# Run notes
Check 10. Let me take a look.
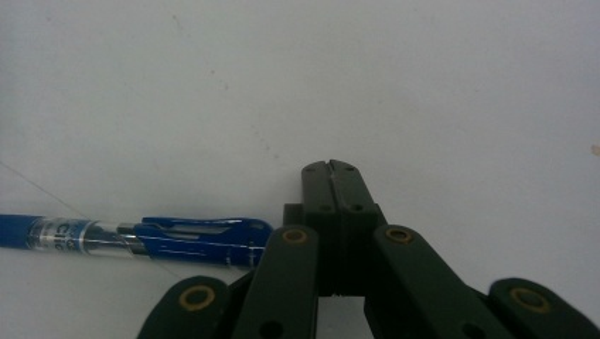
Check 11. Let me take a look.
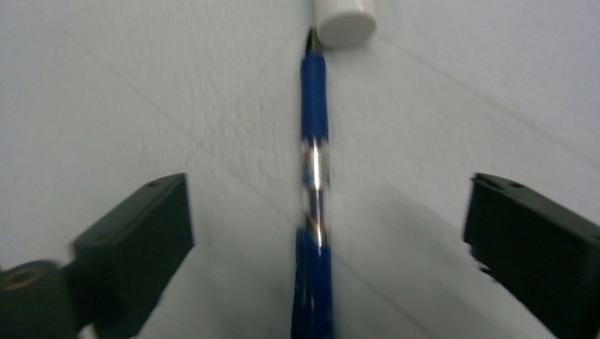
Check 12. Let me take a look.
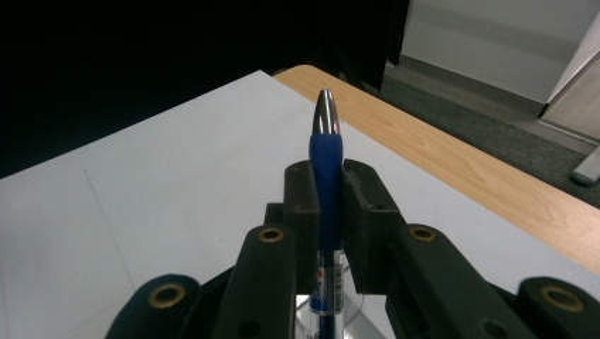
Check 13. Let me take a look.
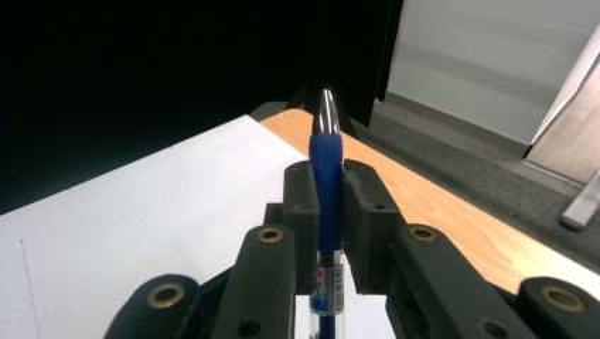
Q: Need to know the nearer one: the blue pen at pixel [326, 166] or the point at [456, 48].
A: The blue pen at pixel [326, 166]
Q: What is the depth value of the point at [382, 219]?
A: 7.4 cm
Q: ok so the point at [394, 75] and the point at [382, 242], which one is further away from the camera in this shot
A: The point at [394, 75]
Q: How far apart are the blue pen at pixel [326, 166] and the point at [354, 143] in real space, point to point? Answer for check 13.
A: 34.7 cm
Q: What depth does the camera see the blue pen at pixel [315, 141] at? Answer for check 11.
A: 13.5 cm
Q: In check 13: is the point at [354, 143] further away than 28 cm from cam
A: Yes
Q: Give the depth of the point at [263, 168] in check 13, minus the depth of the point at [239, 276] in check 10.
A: 27.5 cm
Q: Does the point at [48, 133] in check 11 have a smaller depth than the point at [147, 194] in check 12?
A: Yes
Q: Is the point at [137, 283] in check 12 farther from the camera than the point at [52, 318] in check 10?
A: Yes
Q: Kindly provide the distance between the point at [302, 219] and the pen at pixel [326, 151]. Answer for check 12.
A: 3.3 cm
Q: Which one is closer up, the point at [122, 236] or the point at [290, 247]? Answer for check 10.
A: The point at [290, 247]
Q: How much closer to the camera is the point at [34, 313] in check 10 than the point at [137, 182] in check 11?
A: 3.8 cm
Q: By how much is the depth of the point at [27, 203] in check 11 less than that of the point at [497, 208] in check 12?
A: 16.3 cm
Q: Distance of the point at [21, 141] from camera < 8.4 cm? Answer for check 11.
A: No
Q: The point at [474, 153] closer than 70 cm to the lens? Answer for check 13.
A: No
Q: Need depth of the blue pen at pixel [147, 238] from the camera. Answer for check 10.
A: 10.4 cm
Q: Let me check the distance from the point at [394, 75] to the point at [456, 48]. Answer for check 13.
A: 35.4 cm
